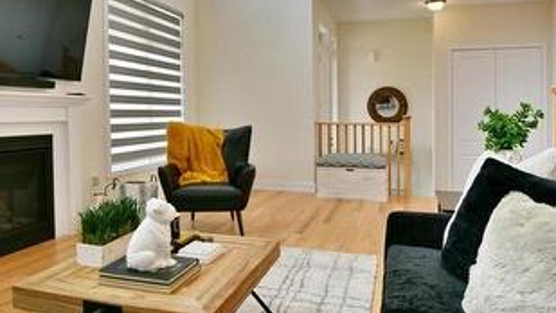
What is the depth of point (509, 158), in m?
2.520
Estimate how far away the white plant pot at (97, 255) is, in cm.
161.5
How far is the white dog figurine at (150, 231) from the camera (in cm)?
148.5
